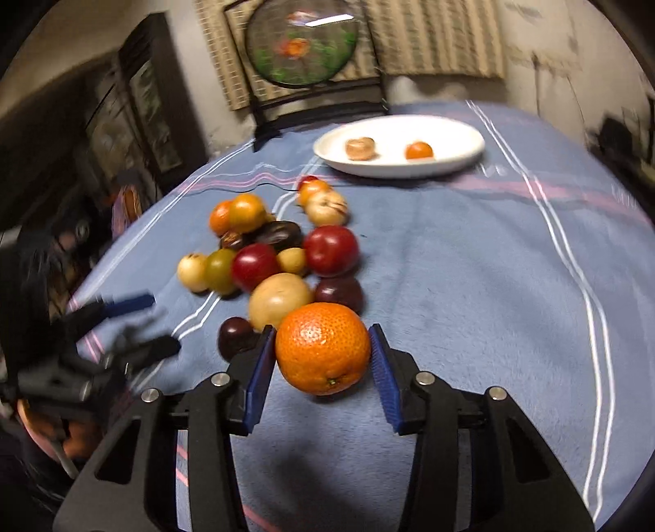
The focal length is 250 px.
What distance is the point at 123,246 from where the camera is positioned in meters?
0.376

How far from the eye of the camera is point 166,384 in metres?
0.141

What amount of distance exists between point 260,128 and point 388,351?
0.683 metres

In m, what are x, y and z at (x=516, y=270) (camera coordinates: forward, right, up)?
(0.145, 0.140, -0.003)

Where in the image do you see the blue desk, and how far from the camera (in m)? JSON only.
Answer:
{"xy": [470, 287], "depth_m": 0.149}

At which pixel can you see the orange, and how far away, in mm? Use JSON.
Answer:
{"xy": [322, 348], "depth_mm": 98}

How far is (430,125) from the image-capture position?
368mm

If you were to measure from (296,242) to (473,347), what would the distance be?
6.54 inches

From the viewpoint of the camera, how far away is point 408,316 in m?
0.149

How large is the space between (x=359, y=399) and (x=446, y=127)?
16.83 inches

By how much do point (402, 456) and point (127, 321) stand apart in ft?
0.949

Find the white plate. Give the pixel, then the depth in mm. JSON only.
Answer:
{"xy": [466, 158], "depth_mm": 239}

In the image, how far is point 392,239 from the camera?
0.205 m

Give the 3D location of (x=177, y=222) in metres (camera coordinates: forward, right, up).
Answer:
(0.367, -0.248, 0.076)

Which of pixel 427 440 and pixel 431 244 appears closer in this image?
pixel 427 440

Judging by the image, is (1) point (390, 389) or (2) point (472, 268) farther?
(2) point (472, 268)

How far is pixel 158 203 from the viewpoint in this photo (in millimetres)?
469

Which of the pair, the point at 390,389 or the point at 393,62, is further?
the point at 393,62

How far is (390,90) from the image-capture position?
37.32 inches

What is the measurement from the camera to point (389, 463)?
9.0 centimetres
